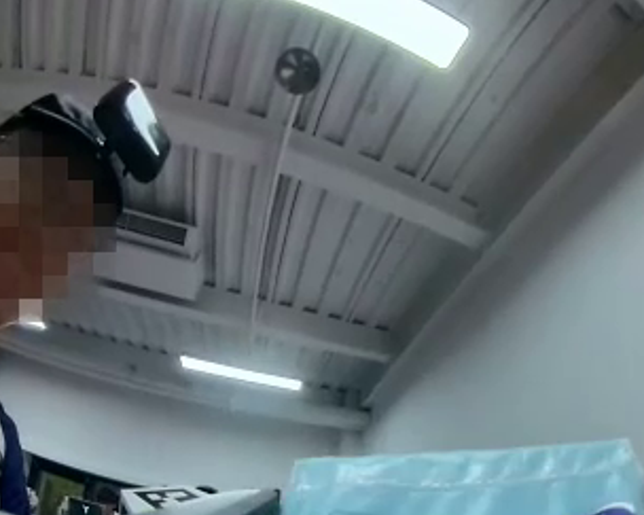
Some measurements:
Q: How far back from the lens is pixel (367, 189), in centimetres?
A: 202.6 centimetres or so.
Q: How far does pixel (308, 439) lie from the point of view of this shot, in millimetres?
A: It's roughly 4075 millimetres from the lens.
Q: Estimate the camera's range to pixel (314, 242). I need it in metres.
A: The camera is 2.804 metres from pixel (314, 242).
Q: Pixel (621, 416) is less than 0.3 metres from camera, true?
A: No
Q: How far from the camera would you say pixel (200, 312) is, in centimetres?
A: Roughly 312.2 centimetres from the viewpoint.
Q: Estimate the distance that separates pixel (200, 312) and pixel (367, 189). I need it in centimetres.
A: Close to 197.7 centimetres.
